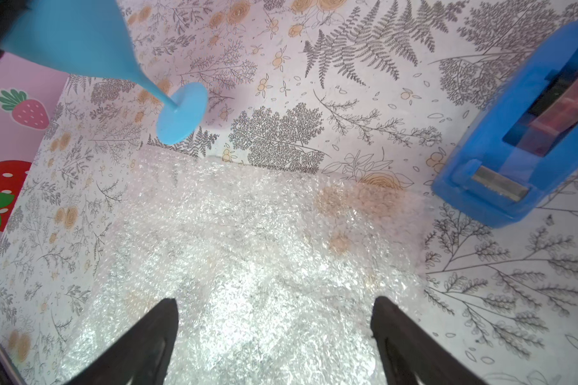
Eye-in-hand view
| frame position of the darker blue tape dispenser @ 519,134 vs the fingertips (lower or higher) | higher |
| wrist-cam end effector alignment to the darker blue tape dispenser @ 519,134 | 16.1 centimetres to the right / 5.5 centimetres up |
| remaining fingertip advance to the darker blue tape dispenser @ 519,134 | 8.1 centimetres |
